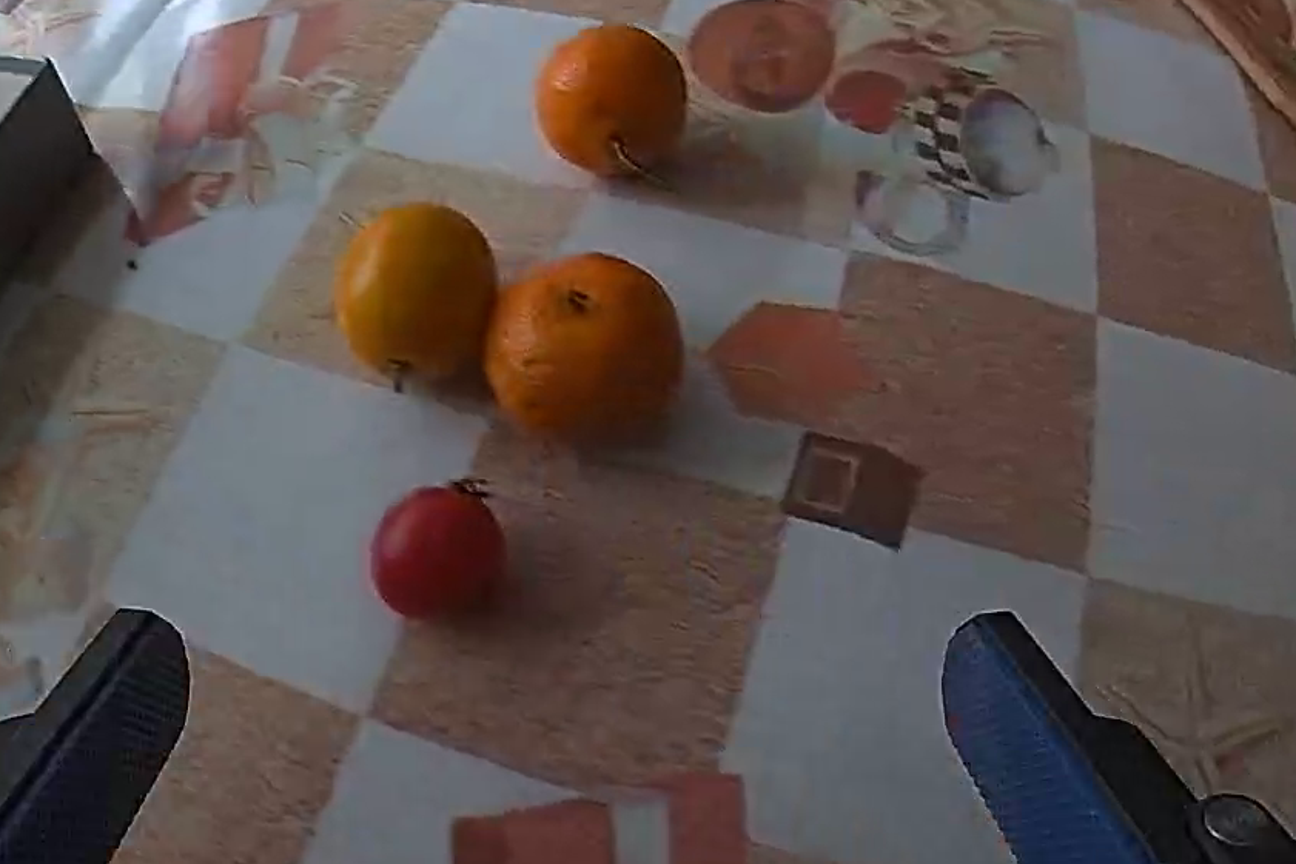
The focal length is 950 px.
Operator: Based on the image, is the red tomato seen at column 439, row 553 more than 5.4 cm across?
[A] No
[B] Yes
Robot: [A]
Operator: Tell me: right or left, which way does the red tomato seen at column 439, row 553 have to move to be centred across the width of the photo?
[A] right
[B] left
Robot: [A]
